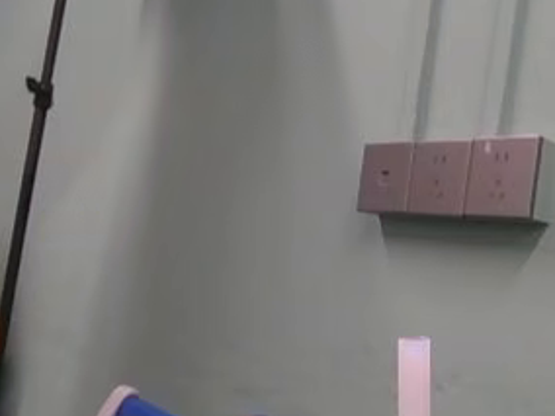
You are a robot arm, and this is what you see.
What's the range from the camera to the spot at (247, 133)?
roughly 125.4 centimetres
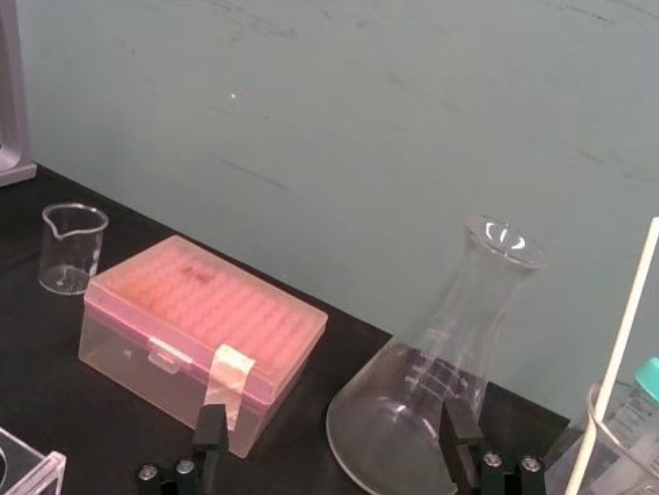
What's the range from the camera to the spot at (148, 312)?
roughly 27.1 centimetres
